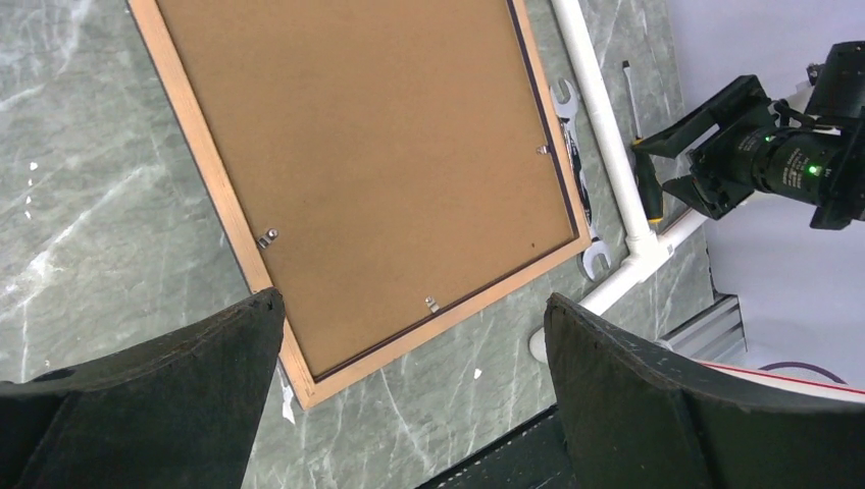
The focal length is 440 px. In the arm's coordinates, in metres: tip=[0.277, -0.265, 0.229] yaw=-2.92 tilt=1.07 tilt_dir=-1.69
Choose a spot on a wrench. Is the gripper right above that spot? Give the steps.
Wrench: pixel (566, 107)
Going straight down, the gripper lands at: (274, 287)
Offset right in the picture ≈ 0.294 m
Offset up in the picture ≈ 0.199 m
Picture right, in the arm's axes = (cos(yaw), sin(yaw)) = (cos(-2.92), sin(-2.92)) = (-0.976, -0.220)
Picture up, in the arm's axes = (-sin(yaw), cos(yaw)) = (0.220, -0.976)
Move = offset right × picture right + offset up × picture up = 0.294 × (-0.976, -0.220) + 0.199 × (0.220, -0.976) = (-0.243, -0.259) m
Target = tip + move = (0.277, -0.265) + (-0.243, -0.259) = (0.034, -0.524) m
Distance to move = √((-0.243)² + (-0.259)²) = 0.355 m
Lined up (within 0.02 m)? 0.355 ≥ 0.02, so no
